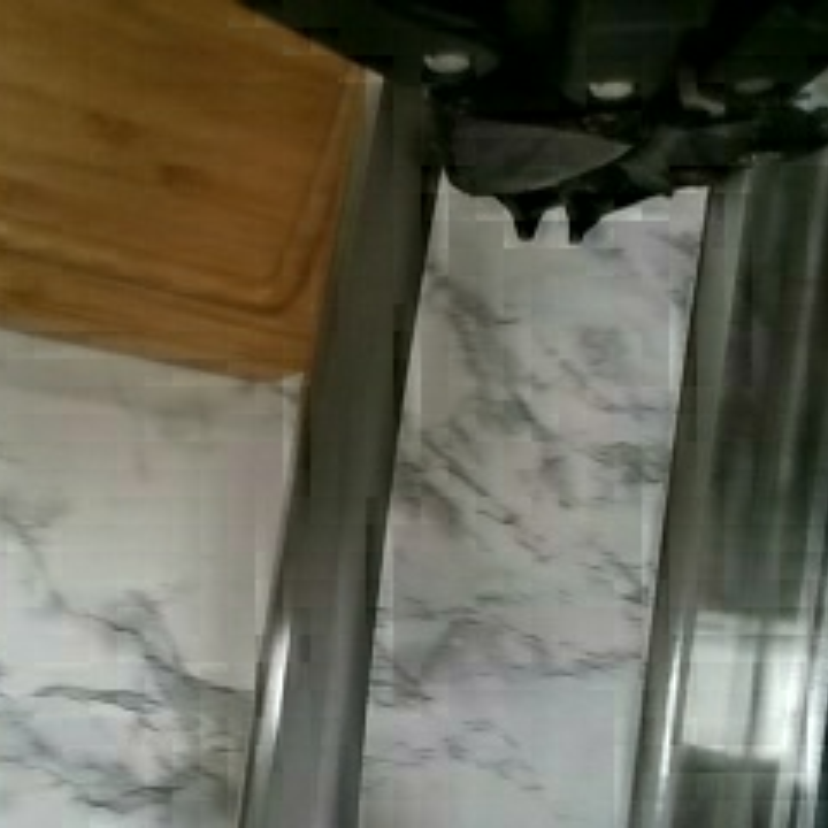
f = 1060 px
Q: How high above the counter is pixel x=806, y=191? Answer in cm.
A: 3.8 cm
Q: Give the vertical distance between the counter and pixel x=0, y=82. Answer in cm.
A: 2.1 cm
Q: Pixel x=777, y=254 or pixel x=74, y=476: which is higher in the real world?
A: Pixel x=777, y=254
